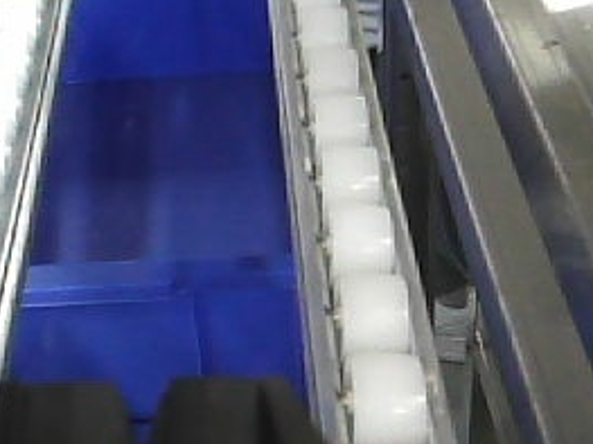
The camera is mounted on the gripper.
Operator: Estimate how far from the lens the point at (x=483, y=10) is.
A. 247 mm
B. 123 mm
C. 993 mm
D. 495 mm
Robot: D
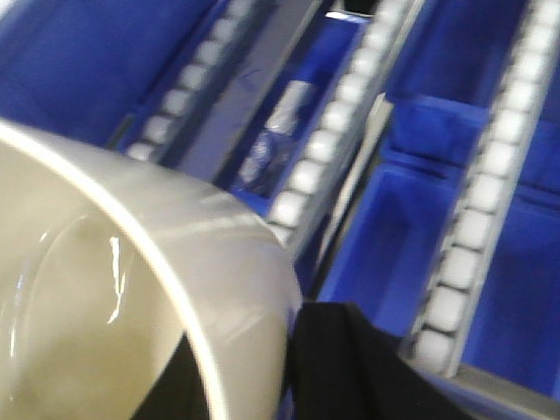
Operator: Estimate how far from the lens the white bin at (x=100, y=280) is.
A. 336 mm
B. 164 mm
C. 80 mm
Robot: B
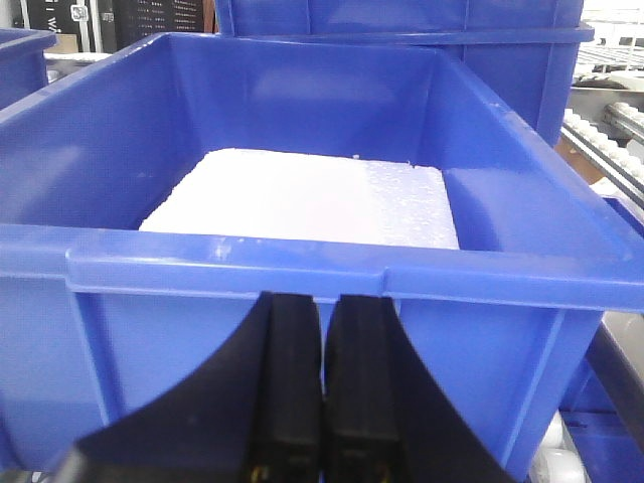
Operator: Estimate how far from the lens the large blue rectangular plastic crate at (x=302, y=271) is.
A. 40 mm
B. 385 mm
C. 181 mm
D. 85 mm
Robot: C
